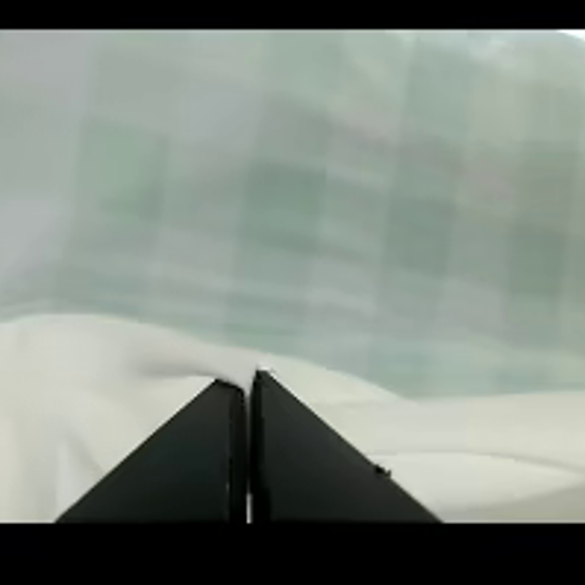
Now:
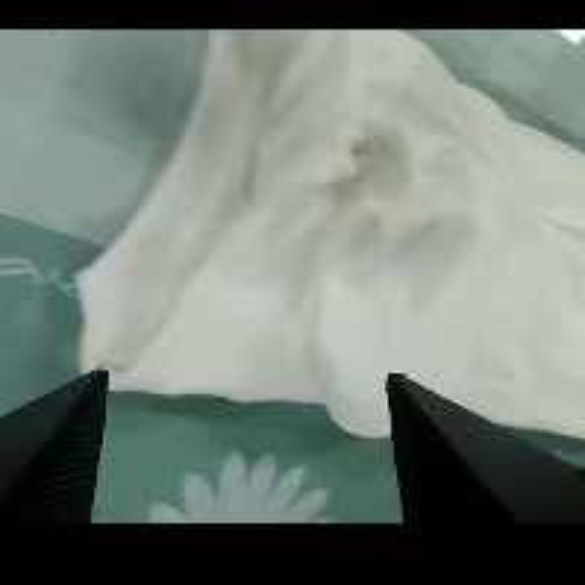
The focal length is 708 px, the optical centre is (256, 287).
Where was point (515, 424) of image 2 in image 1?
out of view
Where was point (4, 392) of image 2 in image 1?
out of view
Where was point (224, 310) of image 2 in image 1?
out of view
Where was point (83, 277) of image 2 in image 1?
out of view
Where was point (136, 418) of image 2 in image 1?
out of view
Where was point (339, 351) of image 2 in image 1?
out of view
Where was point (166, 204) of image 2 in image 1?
out of view
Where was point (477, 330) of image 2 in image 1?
out of view
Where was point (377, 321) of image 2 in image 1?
out of view
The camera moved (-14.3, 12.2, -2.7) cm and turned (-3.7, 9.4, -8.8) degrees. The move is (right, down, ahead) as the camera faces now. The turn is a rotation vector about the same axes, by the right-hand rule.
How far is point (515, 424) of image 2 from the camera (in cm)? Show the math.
Same point in image 1: out of view, so can't triangulate
Depth ≈ 43.4 cm
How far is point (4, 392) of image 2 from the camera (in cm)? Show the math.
Same point in image 1: out of view, so can't triangulate
Depth ≈ 27.2 cm
